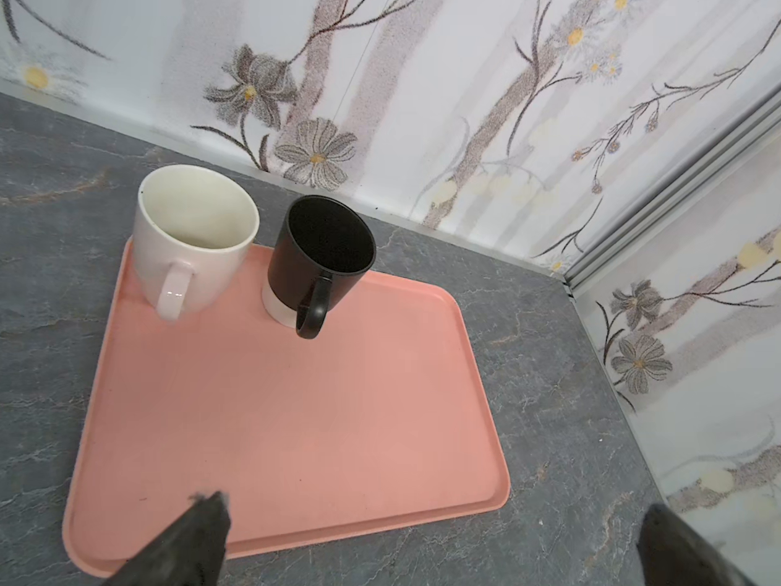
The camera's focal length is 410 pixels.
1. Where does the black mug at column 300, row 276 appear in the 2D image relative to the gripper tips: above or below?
above
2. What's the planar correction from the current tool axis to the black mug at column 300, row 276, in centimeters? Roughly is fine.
left by 11, then down by 7
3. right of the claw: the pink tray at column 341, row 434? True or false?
false
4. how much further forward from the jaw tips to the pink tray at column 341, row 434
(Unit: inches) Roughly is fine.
9
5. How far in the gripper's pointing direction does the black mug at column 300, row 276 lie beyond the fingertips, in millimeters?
263
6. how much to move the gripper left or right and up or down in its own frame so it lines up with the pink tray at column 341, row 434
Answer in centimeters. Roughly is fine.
left by 8, then down by 20
